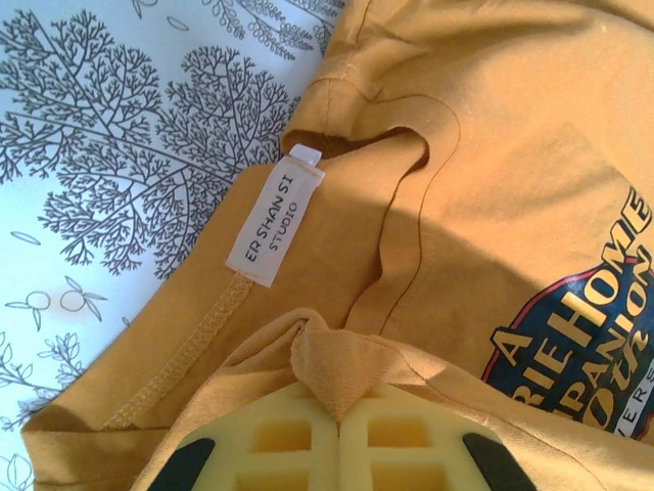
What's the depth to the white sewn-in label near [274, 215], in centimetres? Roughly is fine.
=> Roughly 13 centimetres.
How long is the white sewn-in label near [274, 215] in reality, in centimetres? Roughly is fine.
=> It comes to about 4 centimetres.
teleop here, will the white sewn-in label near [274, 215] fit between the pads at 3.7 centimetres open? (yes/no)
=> yes
